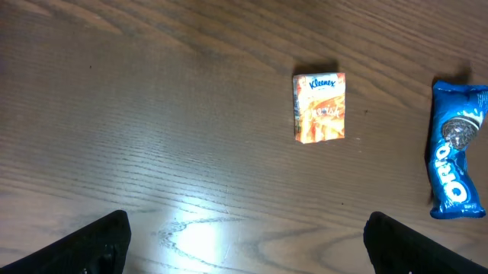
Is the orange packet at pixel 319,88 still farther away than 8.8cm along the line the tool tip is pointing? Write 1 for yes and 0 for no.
1

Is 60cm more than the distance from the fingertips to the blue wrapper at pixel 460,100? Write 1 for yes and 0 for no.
1

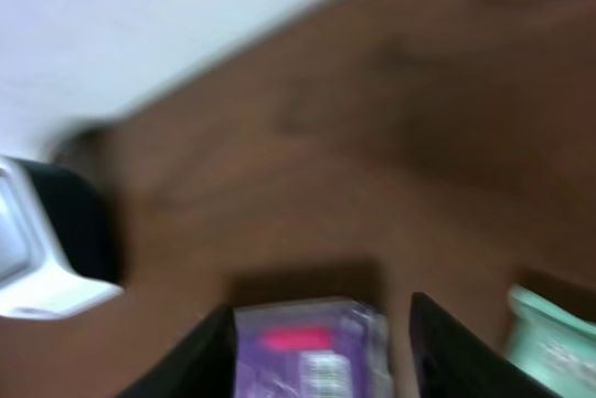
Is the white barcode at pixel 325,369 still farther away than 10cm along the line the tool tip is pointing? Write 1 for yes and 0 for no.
0

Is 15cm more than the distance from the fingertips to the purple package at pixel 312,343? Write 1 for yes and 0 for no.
1

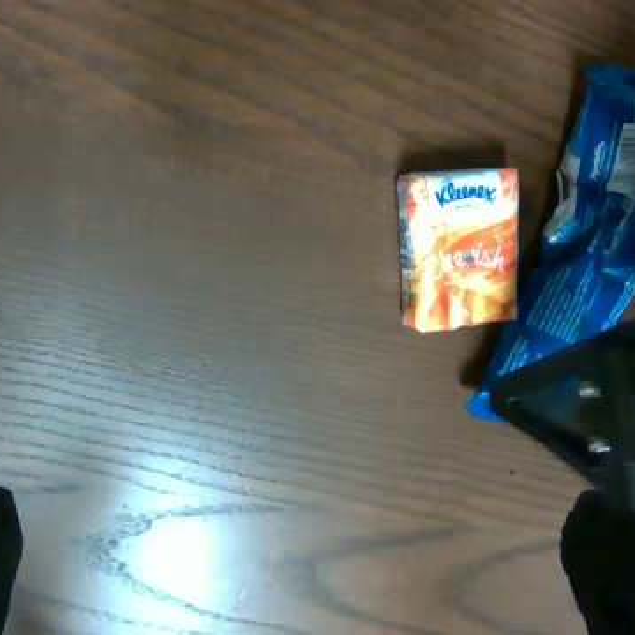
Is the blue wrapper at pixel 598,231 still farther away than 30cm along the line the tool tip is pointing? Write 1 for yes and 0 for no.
0

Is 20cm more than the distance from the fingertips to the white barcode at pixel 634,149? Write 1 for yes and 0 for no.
0

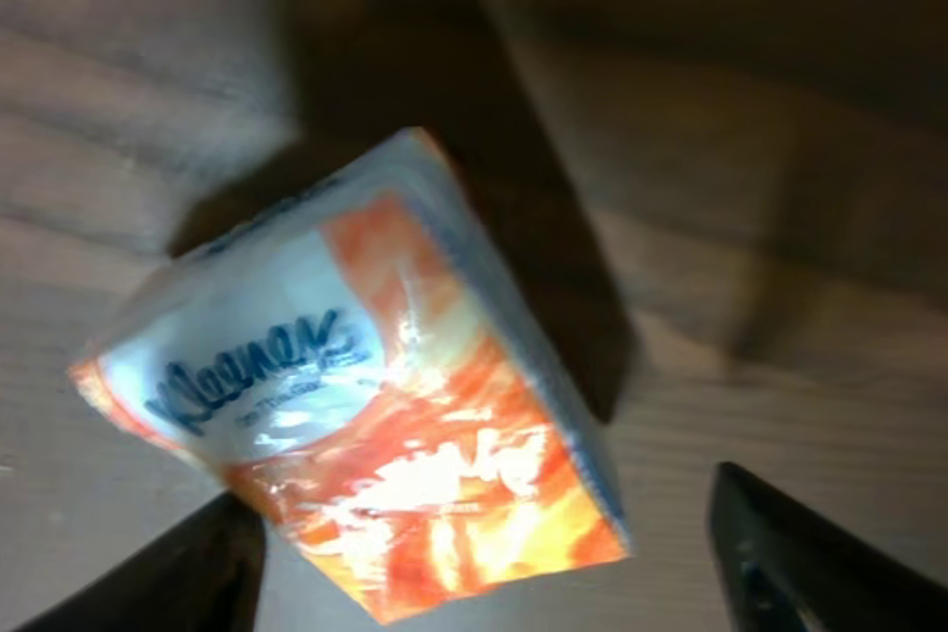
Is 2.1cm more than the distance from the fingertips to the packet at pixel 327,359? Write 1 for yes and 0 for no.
0

